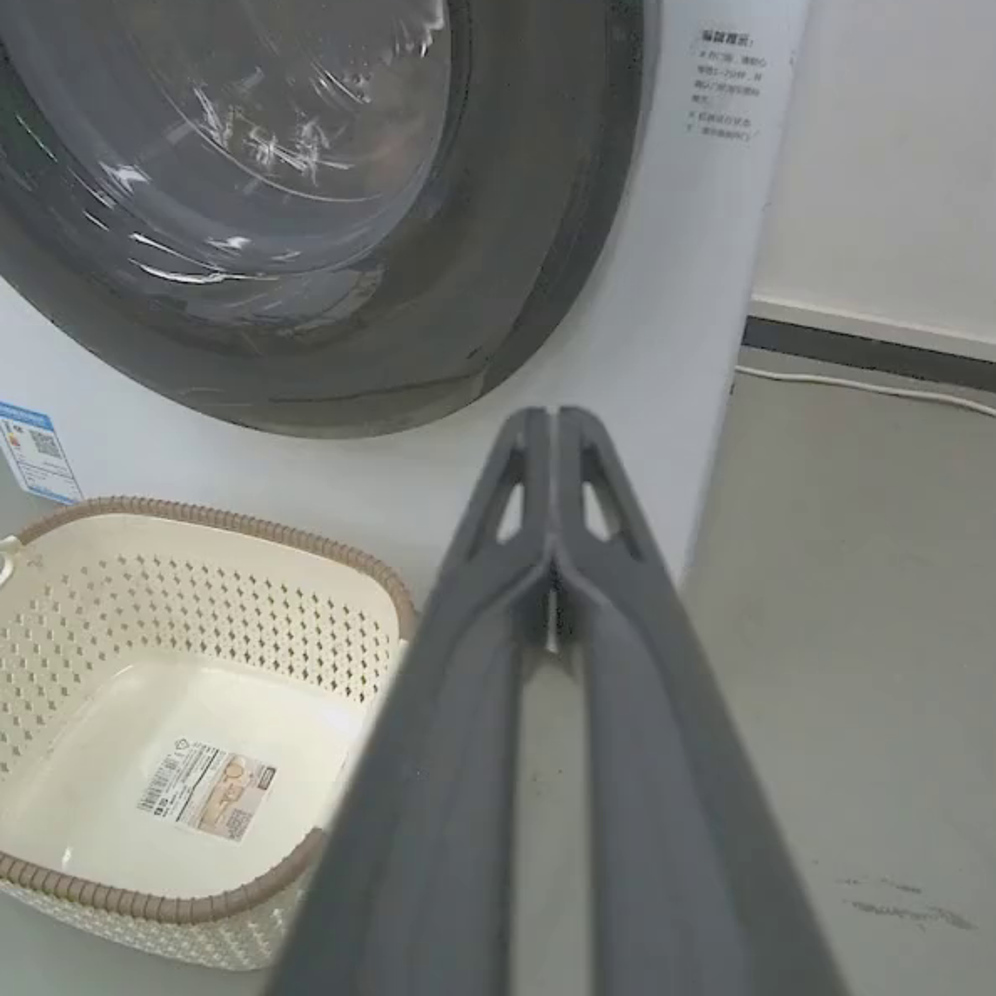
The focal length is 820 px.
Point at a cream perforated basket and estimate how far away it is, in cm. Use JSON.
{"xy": [108, 747], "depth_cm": 60.0}
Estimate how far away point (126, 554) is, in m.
0.612
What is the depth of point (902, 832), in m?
0.576
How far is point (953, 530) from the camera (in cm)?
81.4
